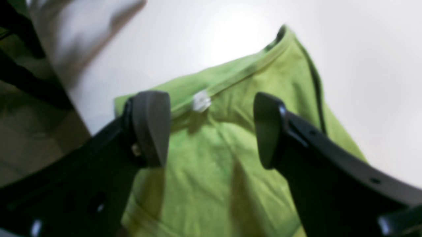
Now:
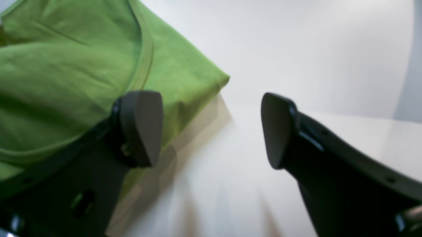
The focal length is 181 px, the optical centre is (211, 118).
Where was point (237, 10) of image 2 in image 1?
[400, 118]
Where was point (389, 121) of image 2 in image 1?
out of view
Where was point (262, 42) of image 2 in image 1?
[420, 164]
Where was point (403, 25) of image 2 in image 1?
out of view
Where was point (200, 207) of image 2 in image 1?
out of view
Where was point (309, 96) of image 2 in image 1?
out of view
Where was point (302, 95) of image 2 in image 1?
out of view
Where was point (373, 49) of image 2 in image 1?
out of view
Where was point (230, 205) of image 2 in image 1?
out of view
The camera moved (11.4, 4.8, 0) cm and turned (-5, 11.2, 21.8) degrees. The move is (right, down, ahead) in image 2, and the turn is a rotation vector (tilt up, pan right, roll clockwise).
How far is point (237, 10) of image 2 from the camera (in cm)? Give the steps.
Match in image 1: (400, 118)
Lens distortion: small
With the camera's turn undone = (400, 118) rotated by (5, -11.2, -21.8) degrees = (327, 49)
Shift in x = 327 - 237 = 90 px
Pixels from centre = 327 - 211 = 116 px
Depth = (focal length * move right - pixels from centre * move ahead) / shift = (181 * 11.4 - 116 * 0) / 90 = (2063.4 - 0) / 90 = 2063.4 / 90 = 22.9 cm
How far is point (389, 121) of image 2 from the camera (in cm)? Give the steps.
Match in image 1: out of view, so can't triangulate
Depth by eye ~ 23.4 cm
